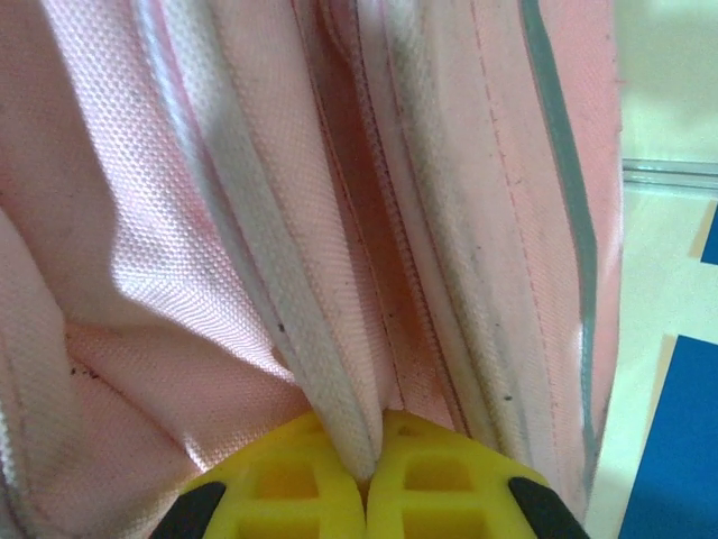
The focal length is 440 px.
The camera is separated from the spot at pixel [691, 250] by 24.6 inches.
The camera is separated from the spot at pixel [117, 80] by 2.6 inches.
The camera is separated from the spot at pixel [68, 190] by 2.9 inches.
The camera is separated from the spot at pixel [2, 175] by 2.8 inches.
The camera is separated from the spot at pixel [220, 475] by 2.6 inches.
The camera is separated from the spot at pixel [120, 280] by 3.1 inches.
